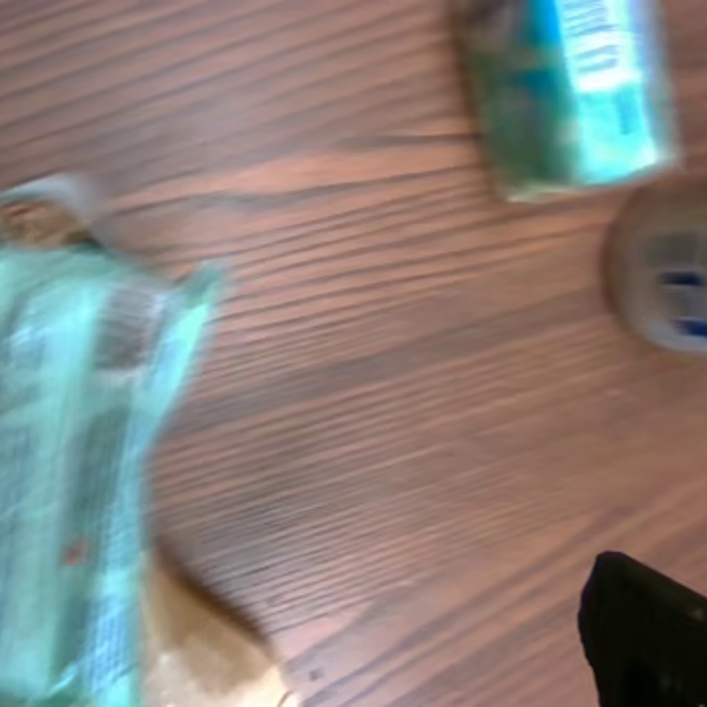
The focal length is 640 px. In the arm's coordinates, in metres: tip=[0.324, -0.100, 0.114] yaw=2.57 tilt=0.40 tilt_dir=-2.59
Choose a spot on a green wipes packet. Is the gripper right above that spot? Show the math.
Green wipes packet: at (61, 332)
Where the gripper would land: (198, 420)
Offset right in the picture ≈ -0.038 m
Offset up in the picture ≈ 0.033 m
Picture right, in the arm's axes = (cos(yaw), sin(yaw)) = (cos(2.57), sin(2.57)) = (-0.841, 0.541)
Picture up, in the arm's axes = (-sin(yaw), cos(yaw)) = (-0.541, -0.841)
Move = offset right * picture right + offset up * picture up = -0.038 * (-0.841, 0.541) + 0.033 * (-0.541, -0.841) = (0.014, -0.048) m
Target = tip + move = (0.324, -0.100) + (0.014, -0.048) = (0.338, -0.148) m
Distance to move = sqrt(0.014^2 + (-0.048)^2) = 0.050 m
Lined up (within 0.02 m)? 0.050 >= 0.02, so no
